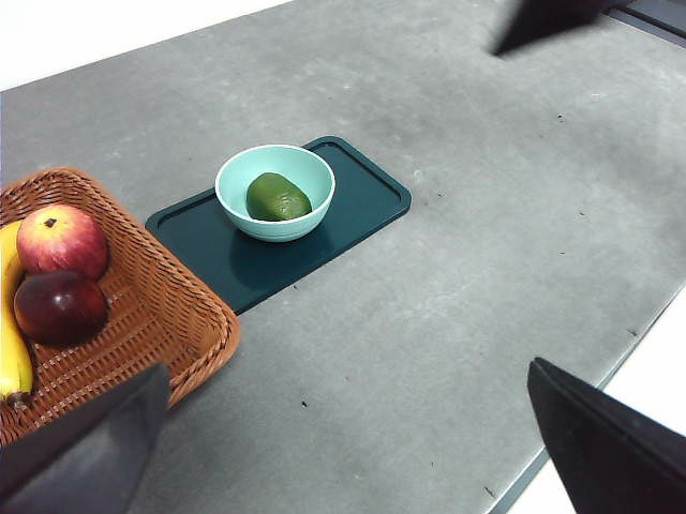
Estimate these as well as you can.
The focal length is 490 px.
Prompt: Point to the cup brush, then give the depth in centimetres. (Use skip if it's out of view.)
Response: skip

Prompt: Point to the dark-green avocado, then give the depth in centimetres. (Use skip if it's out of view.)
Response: <279, 198>, 48.8 centimeters

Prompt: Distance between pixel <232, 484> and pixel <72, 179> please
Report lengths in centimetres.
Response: 32.7

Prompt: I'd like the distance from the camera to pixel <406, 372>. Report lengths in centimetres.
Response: 42.7

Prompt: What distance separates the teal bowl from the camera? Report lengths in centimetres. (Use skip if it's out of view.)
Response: 51.9

